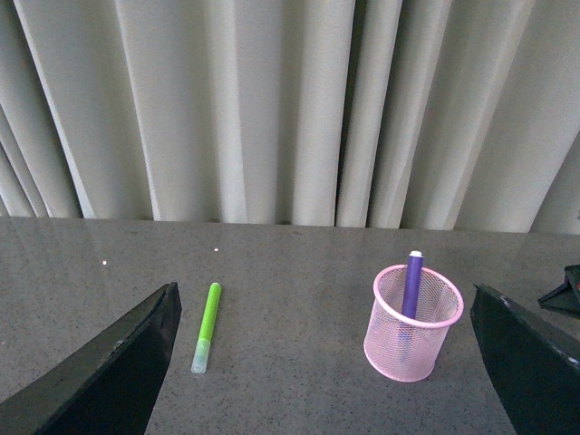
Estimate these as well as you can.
In the left-right direction, how far is the purple pen near (415, 258) from the fingers? Report lengths in metres. Number only. Positive means left. Answer: -0.130
Given the gripper's current pointing direction, how far ahead of the fingertips is the purple pen near (415, 258)? Report lengths in metres. Number only. Answer: 0.247
